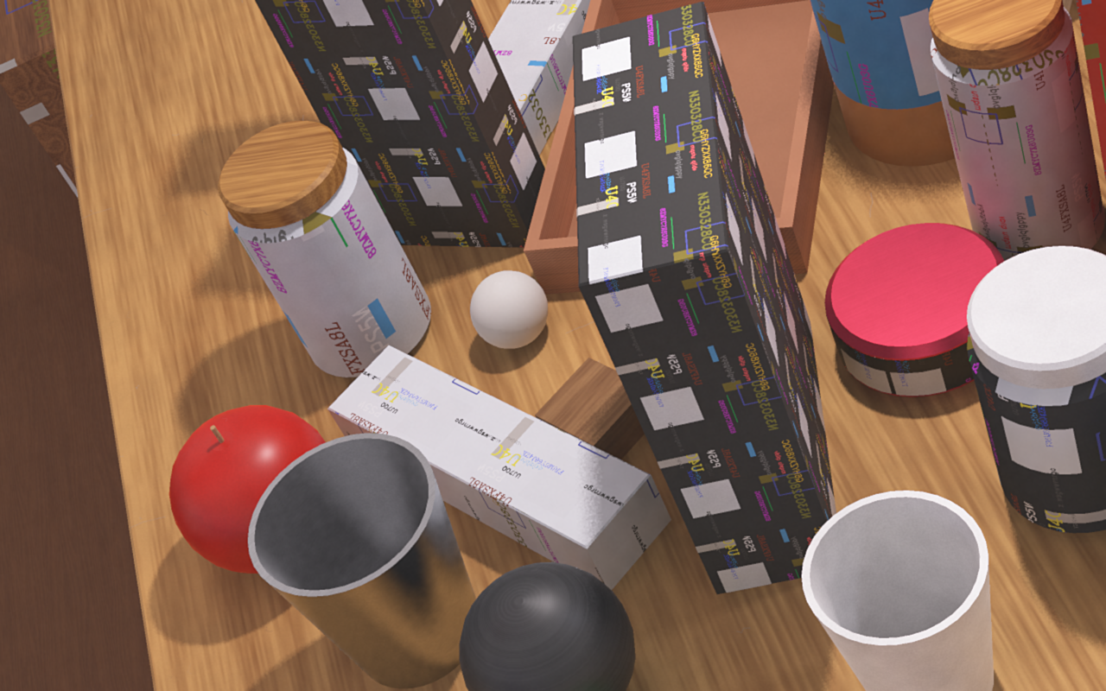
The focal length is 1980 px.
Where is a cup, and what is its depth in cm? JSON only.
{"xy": [354, 535], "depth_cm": 90.7}
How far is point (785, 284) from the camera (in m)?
0.891
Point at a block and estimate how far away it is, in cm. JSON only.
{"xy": [594, 409], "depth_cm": 94.0}
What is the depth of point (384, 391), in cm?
97.5
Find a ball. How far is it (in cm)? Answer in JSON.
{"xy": [547, 633], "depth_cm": 80.1}
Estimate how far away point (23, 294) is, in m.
2.398
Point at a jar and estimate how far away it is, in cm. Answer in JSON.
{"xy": [1018, 122], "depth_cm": 86.4}
